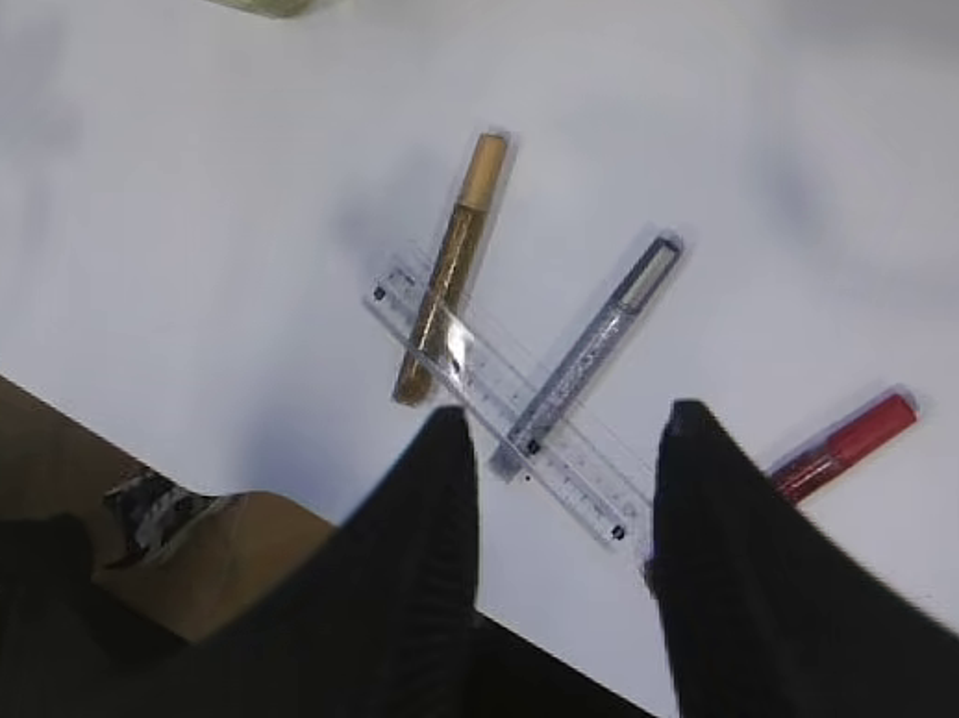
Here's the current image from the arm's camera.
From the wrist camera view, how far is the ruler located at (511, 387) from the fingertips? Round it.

About 11 inches

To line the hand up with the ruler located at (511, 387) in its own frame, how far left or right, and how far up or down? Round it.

Left: 1 inch, down: 6 inches

